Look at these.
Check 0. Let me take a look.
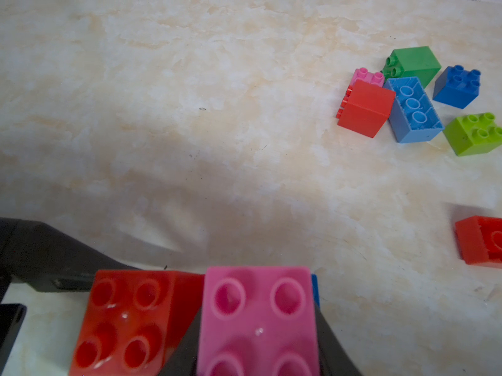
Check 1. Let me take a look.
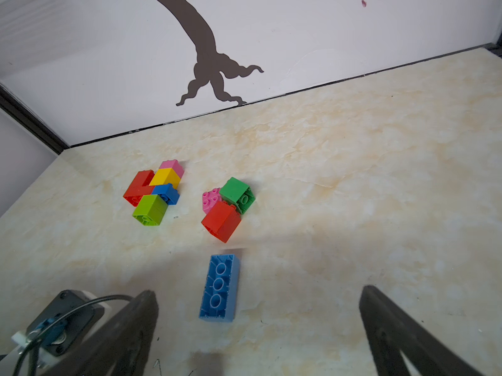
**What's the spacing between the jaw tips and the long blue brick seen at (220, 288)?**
~0.177m

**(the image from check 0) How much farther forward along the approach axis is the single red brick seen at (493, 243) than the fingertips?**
~0.058m

